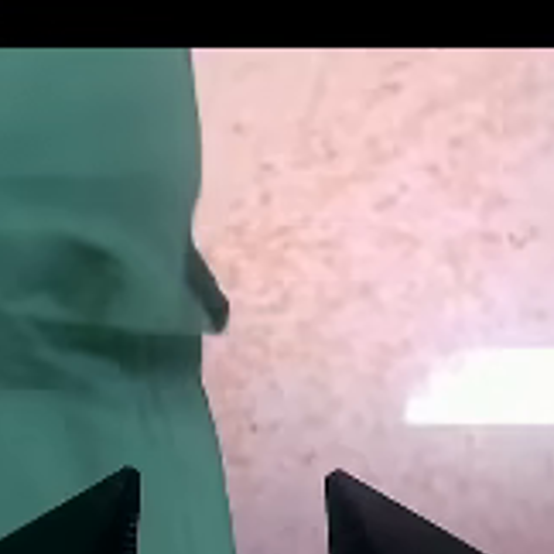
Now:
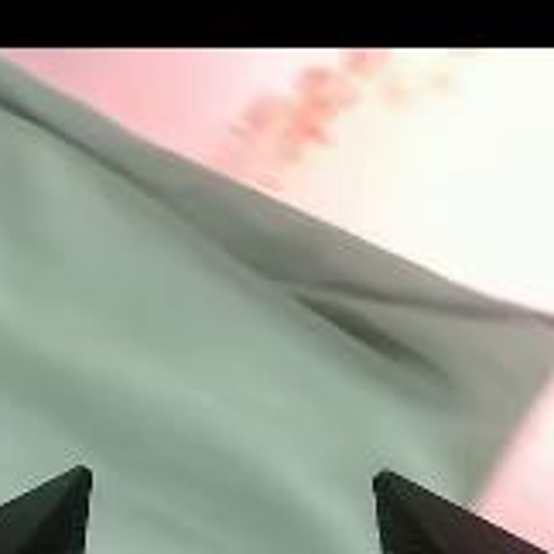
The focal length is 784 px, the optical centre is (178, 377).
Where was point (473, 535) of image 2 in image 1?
on the gripper
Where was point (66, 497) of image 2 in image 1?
on the gripper
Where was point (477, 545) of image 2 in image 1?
on the gripper
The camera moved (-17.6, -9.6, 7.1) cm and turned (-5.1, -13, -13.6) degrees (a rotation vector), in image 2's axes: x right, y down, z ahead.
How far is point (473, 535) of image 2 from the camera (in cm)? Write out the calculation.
In image 1: it moves with the camera, so can't triangulate
Estimated depth ≈ 12.8 cm
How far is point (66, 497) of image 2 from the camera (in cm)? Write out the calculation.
In image 1: it moves with the camera, so can't triangulate
Estimated depth ≈ 14.9 cm
